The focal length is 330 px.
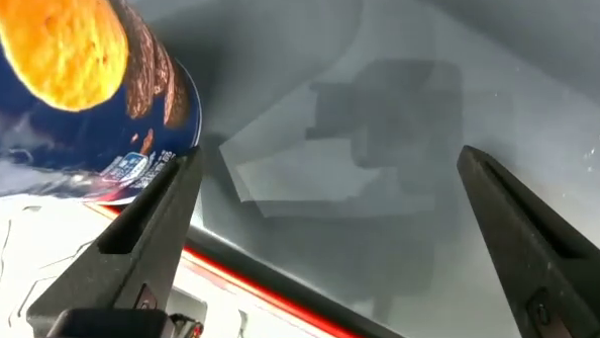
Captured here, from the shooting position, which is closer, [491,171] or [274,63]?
[491,171]

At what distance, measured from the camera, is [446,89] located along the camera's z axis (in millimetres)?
155

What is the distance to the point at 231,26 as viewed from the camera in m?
0.149

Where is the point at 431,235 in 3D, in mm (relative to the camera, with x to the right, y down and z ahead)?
(59, 29, 146)

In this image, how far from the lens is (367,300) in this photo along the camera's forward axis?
0.140 metres

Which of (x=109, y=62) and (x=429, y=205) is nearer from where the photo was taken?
(x=109, y=62)

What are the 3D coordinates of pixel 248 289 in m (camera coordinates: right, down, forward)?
(-0.021, 0.050, 0.138)

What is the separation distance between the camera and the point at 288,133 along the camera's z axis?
0.145 m

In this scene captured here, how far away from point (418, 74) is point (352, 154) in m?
0.050

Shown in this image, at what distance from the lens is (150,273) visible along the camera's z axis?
8.3cm

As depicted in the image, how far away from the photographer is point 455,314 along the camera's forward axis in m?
0.143

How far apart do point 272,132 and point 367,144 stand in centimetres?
4.2

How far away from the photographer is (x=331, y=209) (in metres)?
0.143

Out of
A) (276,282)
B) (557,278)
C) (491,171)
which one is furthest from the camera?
(276,282)

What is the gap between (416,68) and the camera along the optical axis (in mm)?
155

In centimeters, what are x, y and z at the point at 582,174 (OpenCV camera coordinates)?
(13.5, 0.3, 15.7)

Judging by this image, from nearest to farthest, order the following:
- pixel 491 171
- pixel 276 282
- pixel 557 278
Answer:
pixel 557 278 → pixel 491 171 → pixel 276 282

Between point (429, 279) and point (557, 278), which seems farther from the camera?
point (429, 279)

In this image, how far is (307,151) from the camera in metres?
0.145

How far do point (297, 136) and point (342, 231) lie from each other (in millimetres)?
45

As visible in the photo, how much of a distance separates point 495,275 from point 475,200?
55mm

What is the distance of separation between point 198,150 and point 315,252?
0.063 meters

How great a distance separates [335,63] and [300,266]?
0.299 ft
